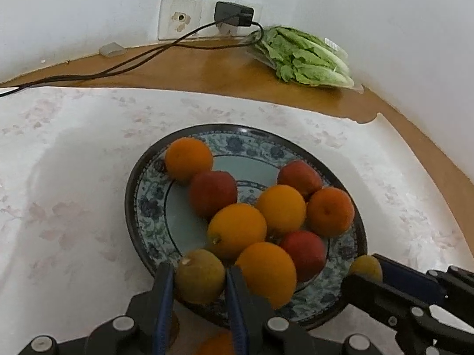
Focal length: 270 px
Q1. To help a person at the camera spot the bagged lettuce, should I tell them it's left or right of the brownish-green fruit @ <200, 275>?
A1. Right.

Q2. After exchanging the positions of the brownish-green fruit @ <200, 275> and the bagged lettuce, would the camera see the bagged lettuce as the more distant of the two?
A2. No.

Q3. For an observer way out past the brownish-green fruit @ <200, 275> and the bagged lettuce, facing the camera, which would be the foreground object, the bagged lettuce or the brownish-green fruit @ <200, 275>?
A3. The bagged lettuce.

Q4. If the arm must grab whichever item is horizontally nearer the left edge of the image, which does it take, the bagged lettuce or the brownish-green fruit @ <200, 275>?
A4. The brownish-green fruit.

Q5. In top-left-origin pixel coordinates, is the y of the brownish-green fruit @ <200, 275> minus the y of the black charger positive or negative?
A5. Positive.

